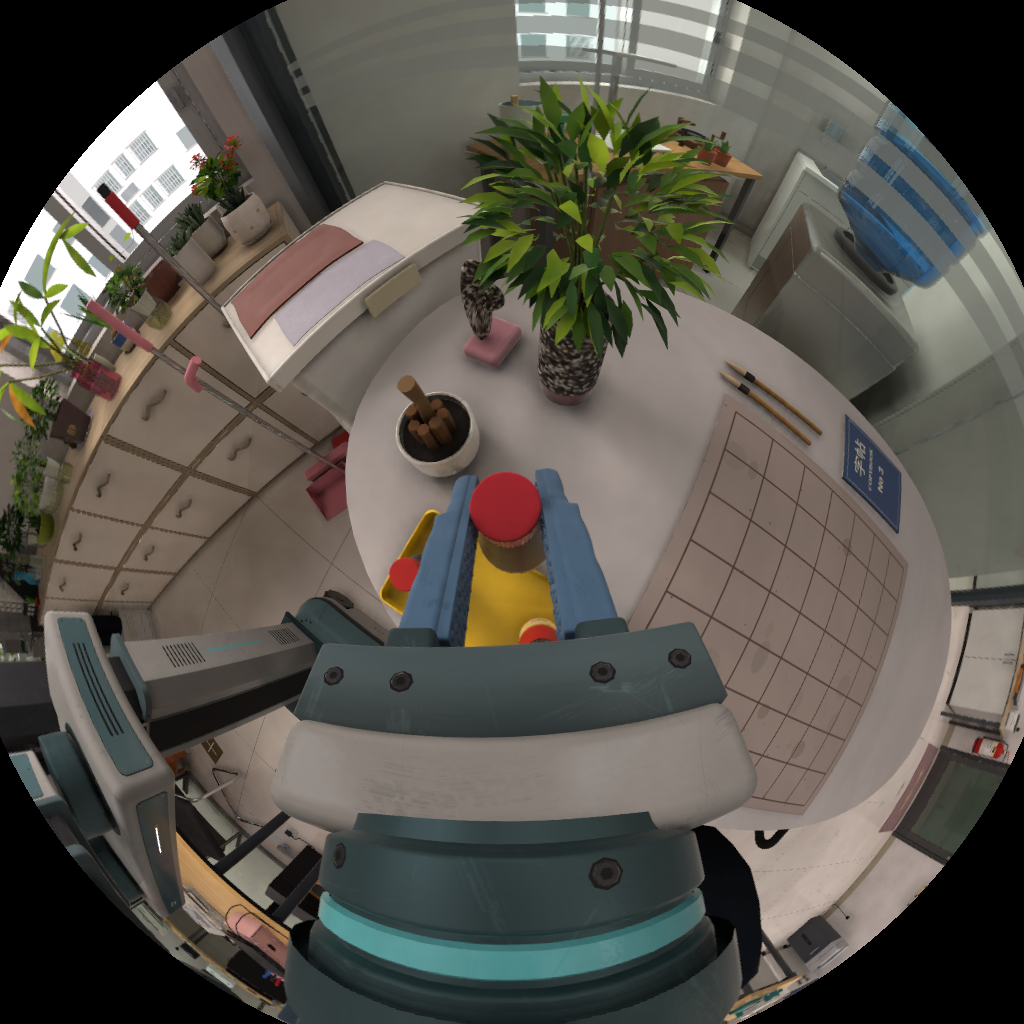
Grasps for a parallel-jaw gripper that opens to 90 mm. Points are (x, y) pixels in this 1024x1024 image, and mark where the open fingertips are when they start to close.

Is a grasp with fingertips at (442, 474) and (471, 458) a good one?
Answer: No

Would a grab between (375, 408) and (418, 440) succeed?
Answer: No

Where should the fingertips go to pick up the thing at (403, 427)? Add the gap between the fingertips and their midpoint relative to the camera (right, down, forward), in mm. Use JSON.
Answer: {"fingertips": [[400, 406], [431, 387]], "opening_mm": 36, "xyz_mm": [-95, -113, 309]}

